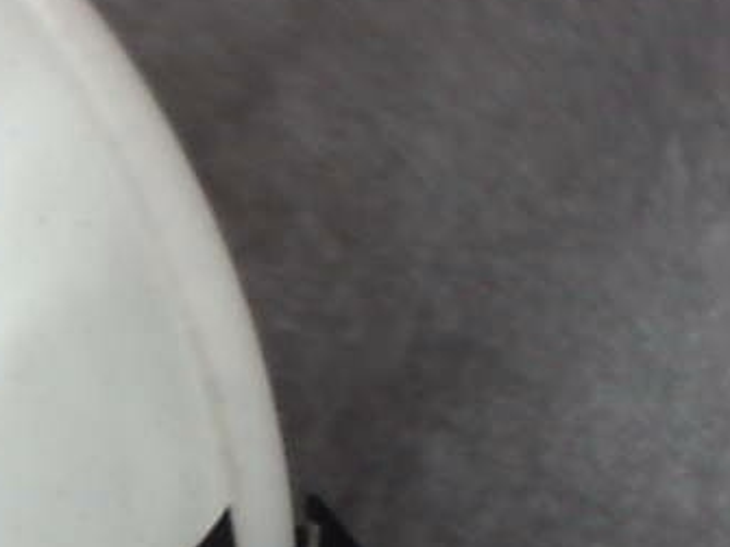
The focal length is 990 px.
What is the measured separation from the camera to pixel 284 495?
10.5cm

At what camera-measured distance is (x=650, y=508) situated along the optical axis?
5.99 inches

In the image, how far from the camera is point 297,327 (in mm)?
163

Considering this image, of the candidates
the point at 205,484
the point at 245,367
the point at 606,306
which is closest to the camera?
the point at 245,367

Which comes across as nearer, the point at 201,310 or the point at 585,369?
the point at 201,310

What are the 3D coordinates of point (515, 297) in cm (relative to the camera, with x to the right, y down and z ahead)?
(2.3, 0.4, 15.4)

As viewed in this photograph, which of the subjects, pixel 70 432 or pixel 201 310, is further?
pixel 70 432

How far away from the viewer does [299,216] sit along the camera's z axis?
161 millimetres

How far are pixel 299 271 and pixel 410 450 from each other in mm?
34

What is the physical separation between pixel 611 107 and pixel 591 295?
28 millimetres

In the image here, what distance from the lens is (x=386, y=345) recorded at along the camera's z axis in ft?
0.52

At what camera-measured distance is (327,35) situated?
0.16 metres

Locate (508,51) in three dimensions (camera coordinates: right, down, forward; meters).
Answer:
(0.021, -0.033, 0.152)

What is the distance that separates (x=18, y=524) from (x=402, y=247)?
0.245ft

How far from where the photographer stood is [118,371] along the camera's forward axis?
0.13 m

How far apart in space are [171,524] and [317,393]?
3.8 cm

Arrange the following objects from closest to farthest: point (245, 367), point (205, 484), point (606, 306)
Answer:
point (245, 367) → point (205, 484) → point (606, 306)

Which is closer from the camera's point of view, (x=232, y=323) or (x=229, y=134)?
(x=232, y=323)

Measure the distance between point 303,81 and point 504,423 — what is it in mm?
63

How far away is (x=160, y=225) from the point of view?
0.11 metres

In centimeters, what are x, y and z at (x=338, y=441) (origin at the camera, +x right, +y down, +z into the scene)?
(-0.4, 2.8, 16.3)

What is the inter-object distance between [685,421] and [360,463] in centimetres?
5.0

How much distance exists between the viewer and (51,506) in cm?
14.7
